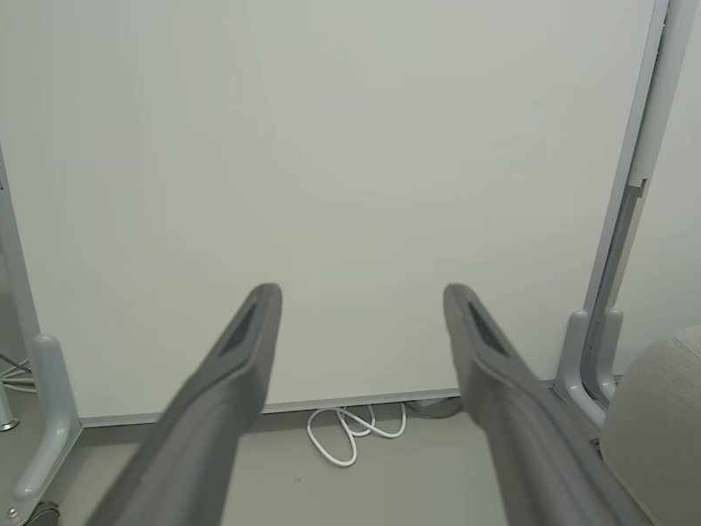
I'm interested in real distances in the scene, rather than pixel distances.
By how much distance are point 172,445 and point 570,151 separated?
2.573ft

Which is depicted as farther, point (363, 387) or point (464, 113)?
point (363, 387)

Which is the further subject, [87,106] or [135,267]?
[135,267]

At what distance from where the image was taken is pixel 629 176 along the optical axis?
0.742m

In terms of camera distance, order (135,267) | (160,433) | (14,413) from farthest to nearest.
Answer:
(14,413) > (135,267) > (160,433)

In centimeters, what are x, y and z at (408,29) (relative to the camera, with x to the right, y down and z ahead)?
(8.3, -33.3, 60.7)

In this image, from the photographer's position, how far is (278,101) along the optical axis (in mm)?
623

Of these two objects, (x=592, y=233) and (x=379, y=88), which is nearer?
(x=379, y=88)

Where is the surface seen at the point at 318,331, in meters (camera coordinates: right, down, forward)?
(-0.055, 0.122, 0.765)

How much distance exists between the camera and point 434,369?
829mm

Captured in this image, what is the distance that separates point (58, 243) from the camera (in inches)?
25.89

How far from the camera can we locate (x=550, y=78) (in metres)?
0.655

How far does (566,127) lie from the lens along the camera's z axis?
0.688 m

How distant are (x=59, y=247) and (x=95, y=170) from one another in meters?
0.134

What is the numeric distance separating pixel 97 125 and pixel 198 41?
7.15 inches

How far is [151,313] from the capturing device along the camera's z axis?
0.714 metres

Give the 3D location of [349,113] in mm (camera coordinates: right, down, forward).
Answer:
(-1, -222, 640)

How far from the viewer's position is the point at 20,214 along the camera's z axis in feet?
2.088

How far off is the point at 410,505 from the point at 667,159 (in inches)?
29.46

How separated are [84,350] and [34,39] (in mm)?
462

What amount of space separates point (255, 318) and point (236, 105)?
1.952 feet

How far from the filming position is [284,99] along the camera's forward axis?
2.043ft

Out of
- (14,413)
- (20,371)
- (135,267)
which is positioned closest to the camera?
(135,267)
